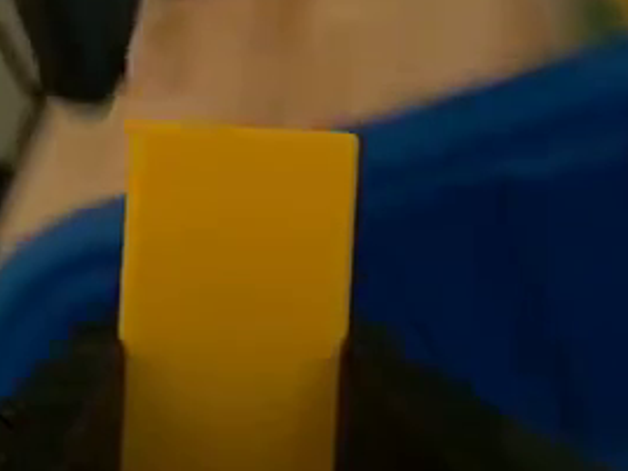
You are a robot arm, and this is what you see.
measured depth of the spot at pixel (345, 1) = 55 cm.
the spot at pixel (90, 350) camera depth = 9 cm.
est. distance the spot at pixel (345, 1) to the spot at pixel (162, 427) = 50 cm.
